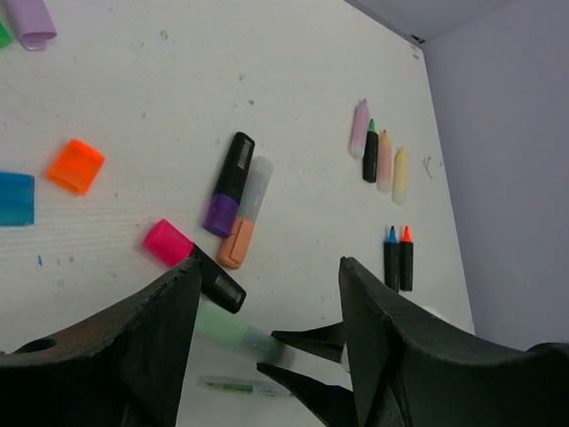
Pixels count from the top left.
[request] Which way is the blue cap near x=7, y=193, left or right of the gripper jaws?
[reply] left
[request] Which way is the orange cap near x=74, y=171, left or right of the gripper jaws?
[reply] left
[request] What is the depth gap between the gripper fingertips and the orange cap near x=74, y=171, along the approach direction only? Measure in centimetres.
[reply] 10.5 cm
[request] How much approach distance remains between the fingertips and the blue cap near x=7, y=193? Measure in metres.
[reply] 0.075 m
